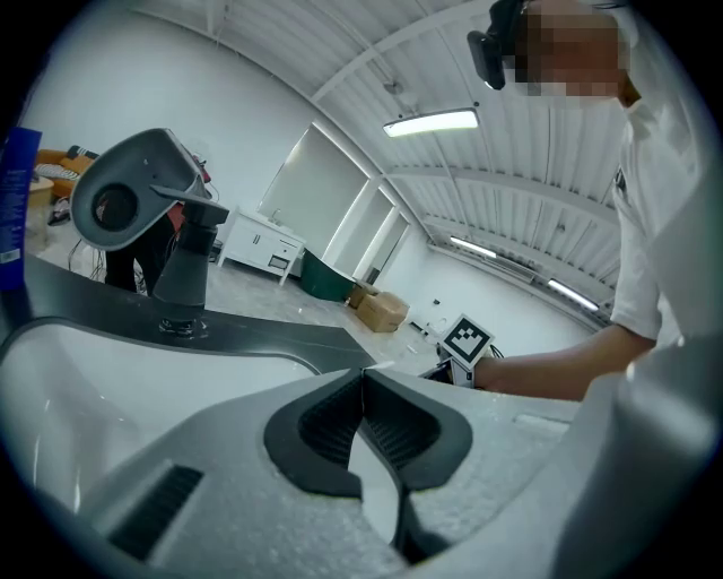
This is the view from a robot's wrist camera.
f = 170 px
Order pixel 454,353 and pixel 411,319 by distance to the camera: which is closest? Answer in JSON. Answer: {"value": "pixel 454,353"}
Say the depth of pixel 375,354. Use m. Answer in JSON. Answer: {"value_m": 2.16}
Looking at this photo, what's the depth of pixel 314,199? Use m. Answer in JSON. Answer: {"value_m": 2.80}
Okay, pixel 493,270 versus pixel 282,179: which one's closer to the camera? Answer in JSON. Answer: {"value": "pixel 282,179"}
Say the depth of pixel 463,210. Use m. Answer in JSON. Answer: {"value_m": 2.85}
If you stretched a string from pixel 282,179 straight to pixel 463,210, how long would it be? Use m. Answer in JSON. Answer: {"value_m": 3.26}
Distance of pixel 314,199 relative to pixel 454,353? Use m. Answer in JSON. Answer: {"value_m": 3.20}
